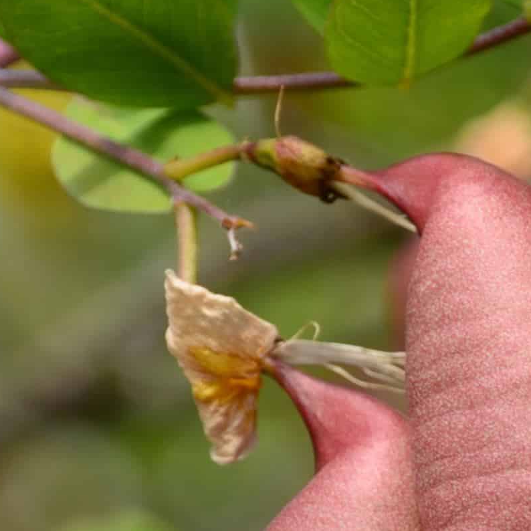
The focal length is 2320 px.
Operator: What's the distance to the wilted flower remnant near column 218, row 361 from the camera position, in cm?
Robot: 18 cm
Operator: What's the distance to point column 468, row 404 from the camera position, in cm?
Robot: 16 cm
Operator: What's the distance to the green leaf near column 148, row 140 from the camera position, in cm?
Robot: 20 cm
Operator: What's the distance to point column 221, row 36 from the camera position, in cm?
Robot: 19 cm
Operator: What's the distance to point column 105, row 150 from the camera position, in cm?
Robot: 20 cm
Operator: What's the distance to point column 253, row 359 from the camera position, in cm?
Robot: 18 cm
